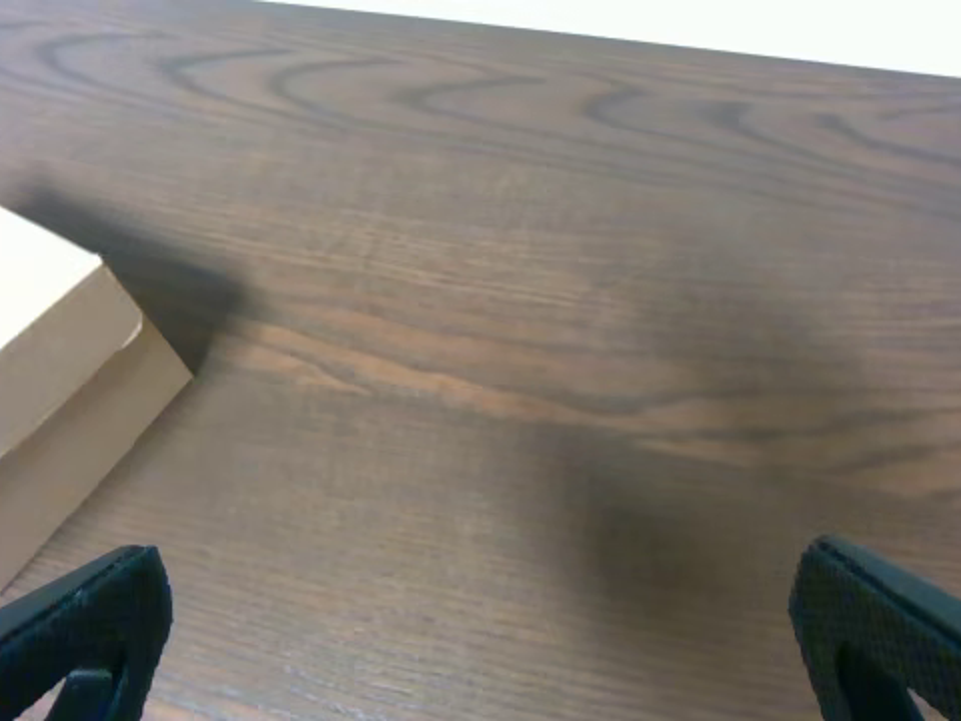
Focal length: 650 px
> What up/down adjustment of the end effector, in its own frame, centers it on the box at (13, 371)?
Down: 3.7 cm.
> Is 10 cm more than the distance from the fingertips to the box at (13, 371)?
No.
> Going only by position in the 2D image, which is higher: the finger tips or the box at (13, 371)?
The box at (13, 371).
